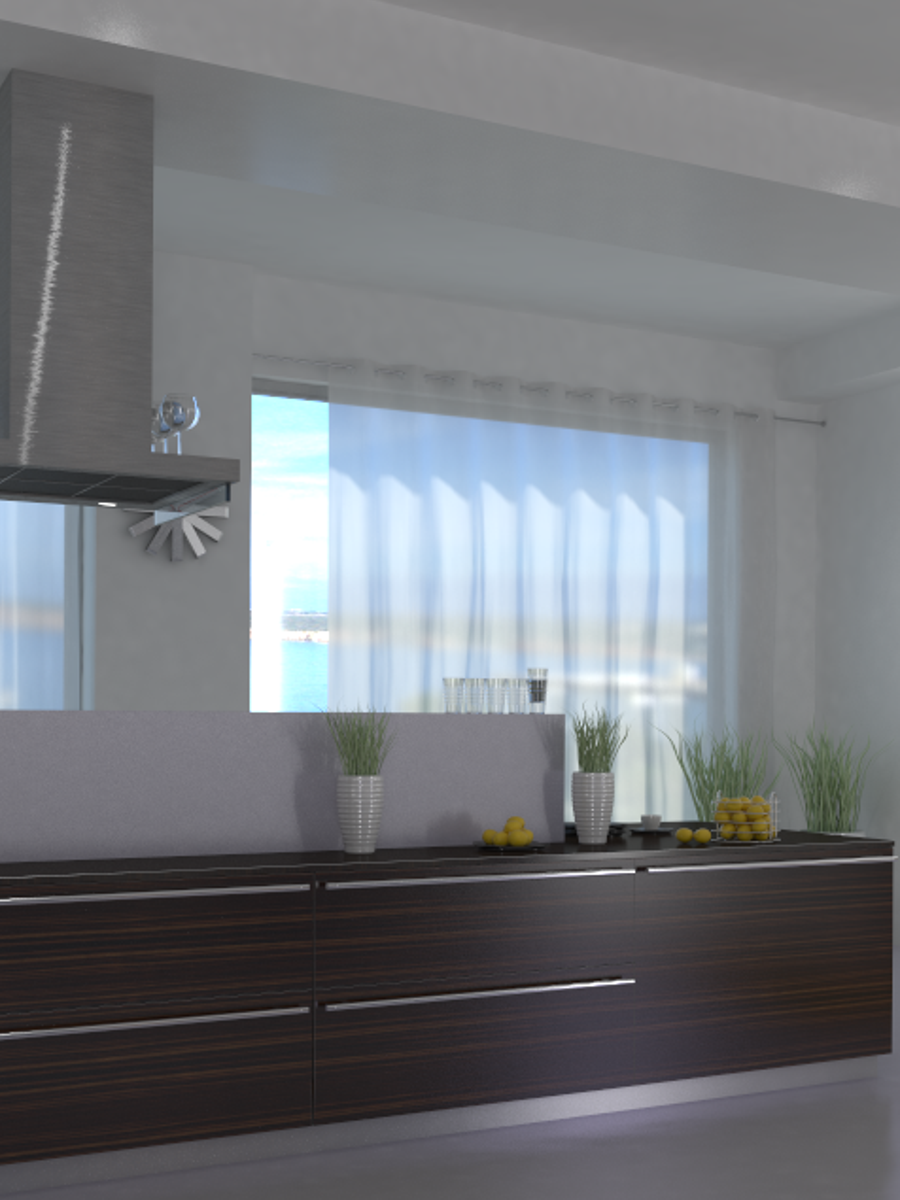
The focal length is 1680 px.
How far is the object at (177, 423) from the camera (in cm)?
542.5
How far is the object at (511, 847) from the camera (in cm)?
550.6
